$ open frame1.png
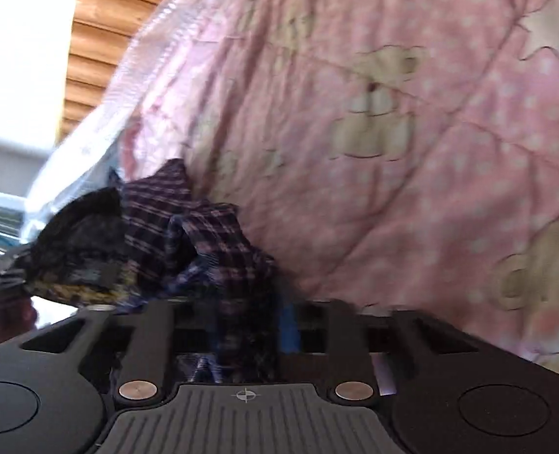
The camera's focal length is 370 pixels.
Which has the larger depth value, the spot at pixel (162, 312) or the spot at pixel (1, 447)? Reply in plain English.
My answer is the spot at pixel (162, 312).
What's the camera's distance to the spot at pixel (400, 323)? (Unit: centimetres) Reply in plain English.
Roughly 8.6 cm.
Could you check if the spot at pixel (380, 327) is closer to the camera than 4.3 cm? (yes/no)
no
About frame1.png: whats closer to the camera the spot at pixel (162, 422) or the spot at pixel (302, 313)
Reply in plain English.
The spot at pixel (162, 422) sits closer.
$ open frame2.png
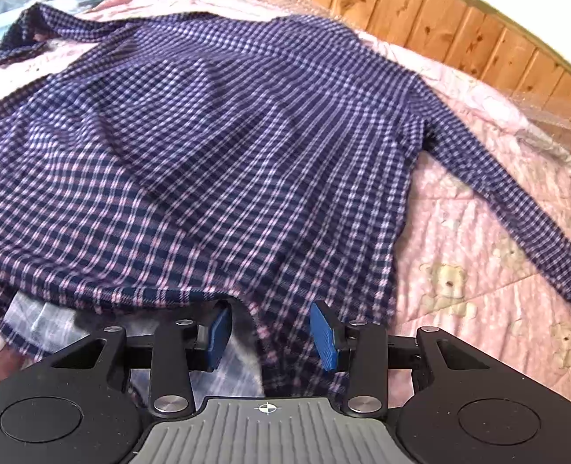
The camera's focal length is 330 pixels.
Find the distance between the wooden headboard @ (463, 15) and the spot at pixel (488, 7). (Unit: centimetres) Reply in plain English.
They're about 6.8 cm apart.
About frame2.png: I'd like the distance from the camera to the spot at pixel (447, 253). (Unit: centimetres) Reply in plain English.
Approximately 26.9 cm.
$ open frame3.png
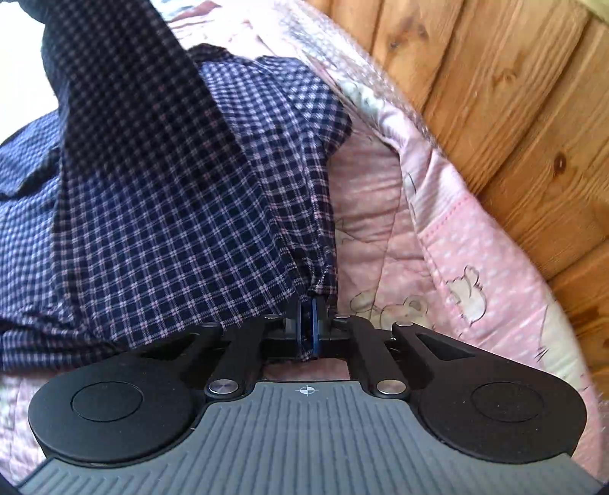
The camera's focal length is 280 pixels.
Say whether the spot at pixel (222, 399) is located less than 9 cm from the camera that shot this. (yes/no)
yes
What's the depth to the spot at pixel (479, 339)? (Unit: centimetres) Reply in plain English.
About 15.6 cm from the camera.
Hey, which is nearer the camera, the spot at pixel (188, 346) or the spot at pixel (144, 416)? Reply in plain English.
The spot at pixel (144, 416) sits closer.
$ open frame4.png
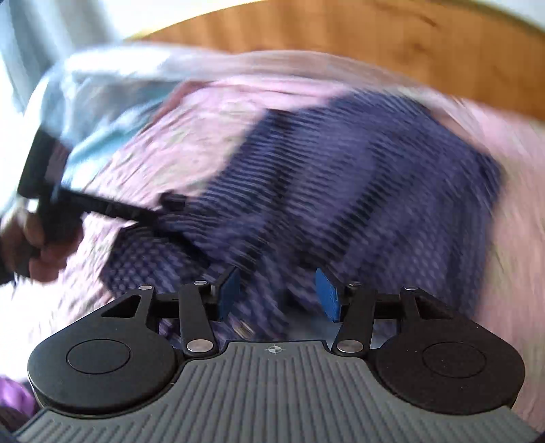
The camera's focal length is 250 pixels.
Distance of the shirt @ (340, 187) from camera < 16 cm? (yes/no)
no
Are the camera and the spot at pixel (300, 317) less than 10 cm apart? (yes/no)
no
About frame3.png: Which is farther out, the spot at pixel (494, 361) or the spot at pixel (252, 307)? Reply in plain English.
The farther one is the spot at pixel (252, 307).
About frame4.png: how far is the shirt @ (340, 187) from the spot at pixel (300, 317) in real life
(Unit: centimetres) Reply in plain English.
They're about 15.8 cm apart.
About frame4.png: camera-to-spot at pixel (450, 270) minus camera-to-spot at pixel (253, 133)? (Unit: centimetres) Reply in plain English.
Roughly -19.2 cm.
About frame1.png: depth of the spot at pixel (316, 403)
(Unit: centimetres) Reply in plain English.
The spot at pixel (316, 403) sits about 5.8 cm away.
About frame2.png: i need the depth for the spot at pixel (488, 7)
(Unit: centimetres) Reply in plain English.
I'd say 49.6 cm.
